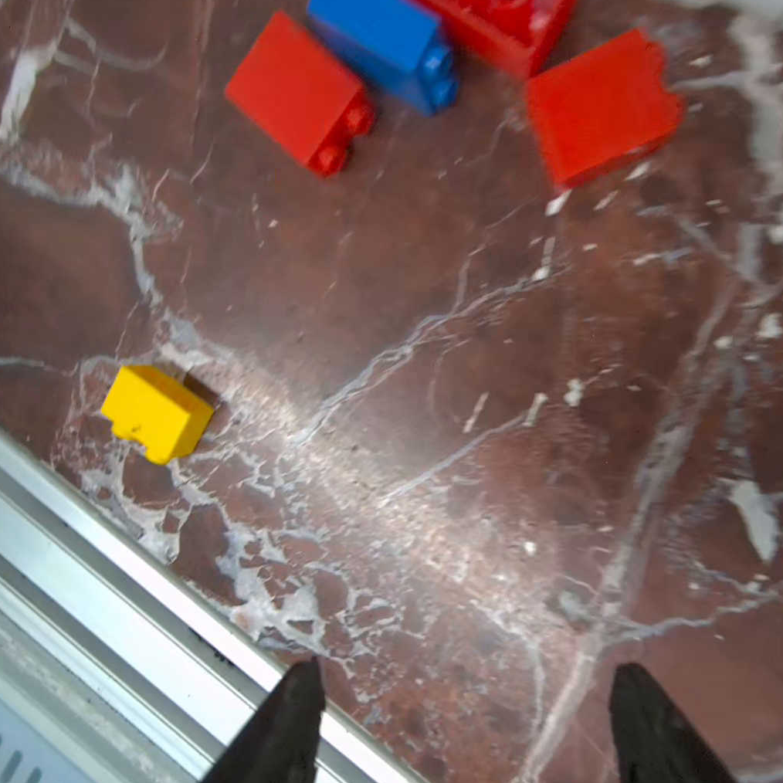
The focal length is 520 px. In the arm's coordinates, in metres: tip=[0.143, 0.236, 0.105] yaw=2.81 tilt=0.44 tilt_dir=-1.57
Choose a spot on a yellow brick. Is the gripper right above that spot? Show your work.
Yellow brick: pixel (157, 415)
Going straight down, the gripper lands at: (496, 517)
Error right in the image: about -0.121 m
Error up in the image: about 0.036 m
Image right, in the arm's axes = (cos(yaw), sin(yaw)) = (cos(2.81), sin(2.81)) = (-0.946, 0.326)
Image up, in the arm's axes = (-sin(yaw), cos(yaw)) = (-0.326, -0.946)
Move = error right * image right + error up * image up = -0.121 * (-0.946, 0.326) + 0.036 * (-0.326, -0.946) = (0.103, -0.074) m
Goal = tip + move = (0.143, 0.236) + (0.103, -0.074) = (0.246, 0.162) m
Length of the move = sqrt(0.103^2 + (-0.074)^2) = 0.127 m
Lined up (within 0.02 m)? 0.127 >= 0.02, so no
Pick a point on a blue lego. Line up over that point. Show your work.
Blue lego: pixel (373, 25)
Going straight down, the gripper lands at: (496, 517)
Error right in the image: about -0.033 m
Error up in the image: about 0.147 m
Image right, in the arm's axes = (cos(yaw), sin(yaw)) = (cos(2.81), sin(2.81)) = (-0.946, 0.326)
Image up, in the arm's axes = (-sin(yaw), cos(yaw)) = (-0.326, -0.946)
Move = error right * image right + error up * image up = -0.033 * (-0.946, 0.326) + 0.147 * (-0.326, -0.946) = (-0.017, -0.150) m
Goal = tip + move = (0.143, 0.236) + (-0.017, -0.150) = (0.126, 0.086) m
Length of the move = sqrt((-0.017)^2 + (-0.150)^2) = 0.151 m
Lined up to begin with (within 0.02 m)? 0.151 >= 0.02, so no
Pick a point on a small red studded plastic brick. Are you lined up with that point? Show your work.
Small red studded plastic brick: pixel (605, 109)
Going straight down, the gripper lands at: (496, 517)
Error right in the image: about 0.036 m
Error up in the image: about 0.127 m
Image right, in the arm's axes = (cos(yaw), sin(yaw)) = (cos(2.81), sin(2.81)) = (-0.946, 0.326)
Image up, in the arm's axes = (-sin(yaw), cos(yaw)) = (-0.326, -0.946)
Move = error right * image right + error up * image up = 0.036 * (-0.946, 0.326) + 0.127 * (-0.326, -0.946) = (-0.075, -0.108) m
Goal = tip + move = (0.143, 0.236) + (-0.075, -0.108) = (0.068, 0.128) m
Length of the move = sqrt((-0.075)^2 + (-0.108)^2) = 0.131 m
Lined up (within 0.02 m)? 0.131 >= 0.02, so no
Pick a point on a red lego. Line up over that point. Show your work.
Red lego: pixel (296, 89)
Going straight down, the gripper lands at: (496, 517)
Error right in the image: about -0.065 m
Error up in the image: about 0.139 m
Image right, in the arm's axes = (cos(yaw), sin(yaw)) = (cos(2.81), sin(2.81)) = (-0.946, 0.326)
Image up, in the arm's axes = (-sin(yaw), cos(yaw)) = (-0.326, -0.946)
Move = error right * image right + error up * image up = -0.065 * (-0.946, 0.326) + 0.139 * (-0.326, -0.946) = (0.016, -0.153) m
Goal = tip + move = (0.143, 0.236) + (0.016, -0.153) = (0.159, 0.083) m
Length of the move = sqrt(0.016^2 + (-0.153)^2) = 0.154 m
Lined up to begin with (within 0.02 m)? 0.154 >= 0.02, so no
